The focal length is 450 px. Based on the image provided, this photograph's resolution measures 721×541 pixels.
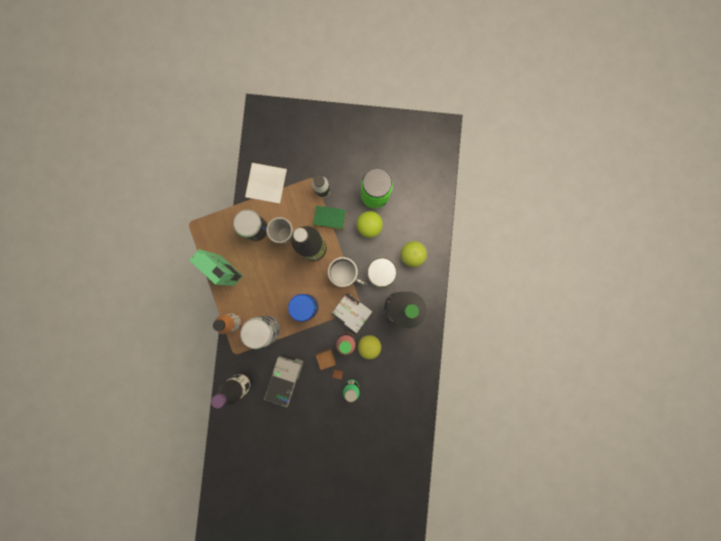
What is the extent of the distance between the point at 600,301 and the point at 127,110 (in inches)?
97.45

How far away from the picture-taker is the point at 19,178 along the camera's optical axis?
2.162 m

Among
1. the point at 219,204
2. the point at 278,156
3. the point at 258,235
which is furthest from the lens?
the point at 219,204

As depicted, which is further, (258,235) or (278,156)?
(278,156)

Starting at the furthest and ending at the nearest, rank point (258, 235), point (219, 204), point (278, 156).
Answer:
point (219, 204), point (278, 156), point (258, 235)

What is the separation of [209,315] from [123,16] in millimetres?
1537

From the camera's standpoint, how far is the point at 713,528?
2092 millimetres

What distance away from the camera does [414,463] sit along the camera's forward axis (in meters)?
1.275

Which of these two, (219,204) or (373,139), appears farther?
(219,204)

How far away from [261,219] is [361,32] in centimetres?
145.7

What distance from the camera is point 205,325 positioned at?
2.129 meters

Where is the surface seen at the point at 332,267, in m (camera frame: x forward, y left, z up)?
(1.284, 0.082, 0.009)

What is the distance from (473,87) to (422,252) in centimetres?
133.5

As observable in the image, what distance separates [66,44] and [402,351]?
2.257 m

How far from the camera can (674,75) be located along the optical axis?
7.234 ft

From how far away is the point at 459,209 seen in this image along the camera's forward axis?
2165 mm

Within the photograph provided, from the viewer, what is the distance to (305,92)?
219.1 cm

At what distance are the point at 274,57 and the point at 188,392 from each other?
1.676 m

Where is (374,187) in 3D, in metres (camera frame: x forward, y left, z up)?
(1.171, -0.037, 0.216)

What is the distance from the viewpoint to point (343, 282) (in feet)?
4.247

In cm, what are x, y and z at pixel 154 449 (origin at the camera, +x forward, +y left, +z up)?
(209.8, 96.8, -84.1)

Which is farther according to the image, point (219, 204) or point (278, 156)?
point (219, 204)

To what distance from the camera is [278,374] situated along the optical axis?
121.6 cm
